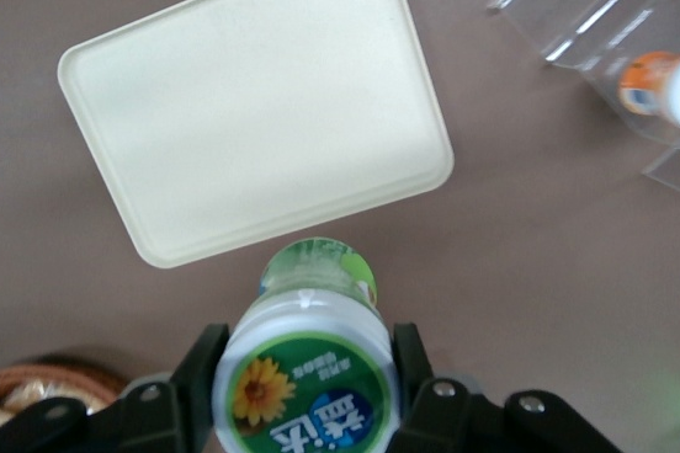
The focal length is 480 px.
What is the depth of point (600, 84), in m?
0.471
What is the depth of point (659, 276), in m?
0.515
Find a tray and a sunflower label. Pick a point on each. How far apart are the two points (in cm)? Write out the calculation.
Tray: at (259, 99), depth: about 50.7 cm
Sunflower label: at (306, 394), depth: about 12.7 cm
Gap in the image plane: about 16.4 cm
Depth gap = 50.7 - 12.7 = 38.0 cm
Total distance = sqrt(gap in the image plane^2 + depth gap^2) = sqrt(16.4^2 + 38.0^2) = 41.4 cm
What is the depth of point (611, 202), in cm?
50.0
